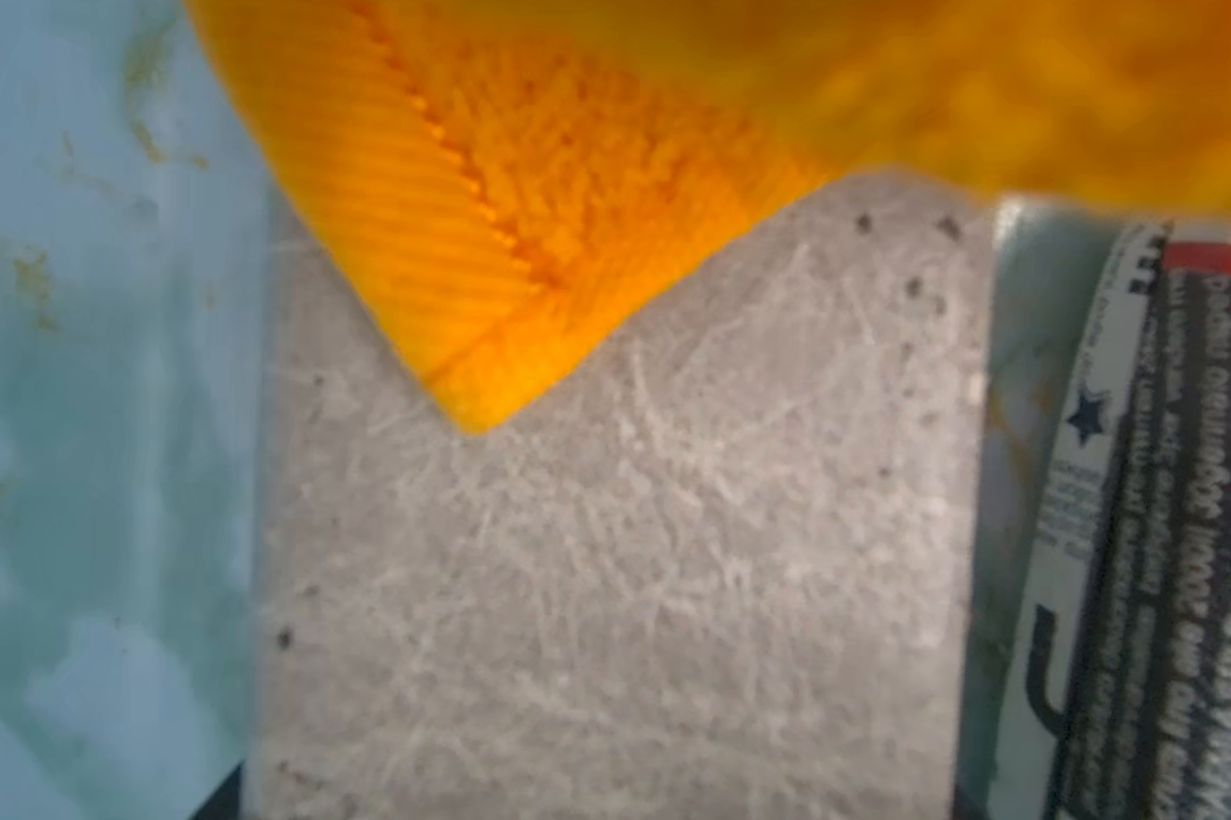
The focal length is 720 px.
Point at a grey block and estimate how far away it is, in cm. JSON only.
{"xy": [597, 776], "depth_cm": 6.6}
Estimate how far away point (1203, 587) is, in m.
0.092
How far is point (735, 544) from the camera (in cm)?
6.3
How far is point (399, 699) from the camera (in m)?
0.065
